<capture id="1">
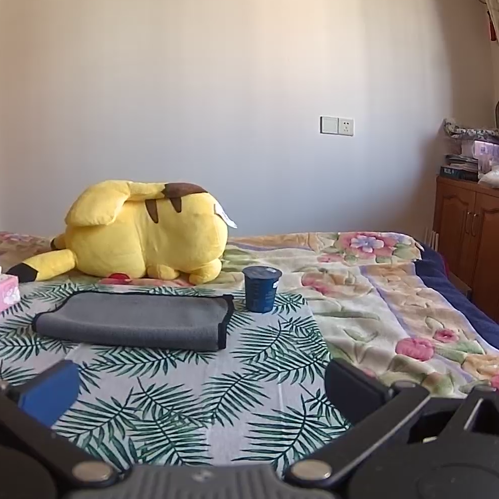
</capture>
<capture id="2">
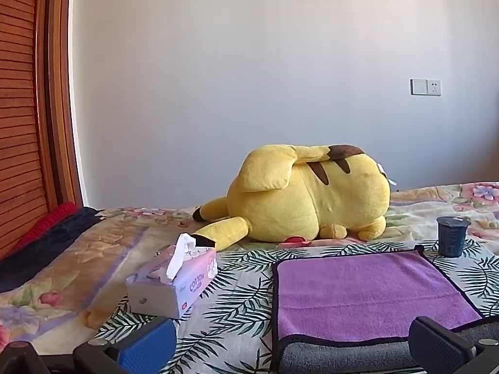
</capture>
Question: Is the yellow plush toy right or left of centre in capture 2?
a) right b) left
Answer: a

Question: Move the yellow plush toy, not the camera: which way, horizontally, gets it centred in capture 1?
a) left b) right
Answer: b

